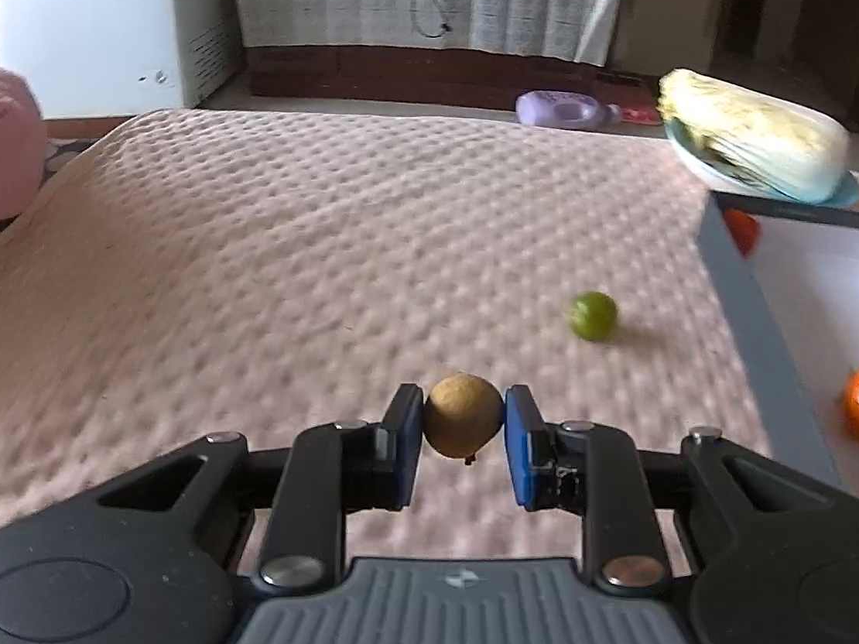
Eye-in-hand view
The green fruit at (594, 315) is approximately 3 centimeters in width.
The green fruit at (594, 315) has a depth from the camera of 31 centimeters.
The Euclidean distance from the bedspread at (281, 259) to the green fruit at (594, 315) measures 20 centimeters.
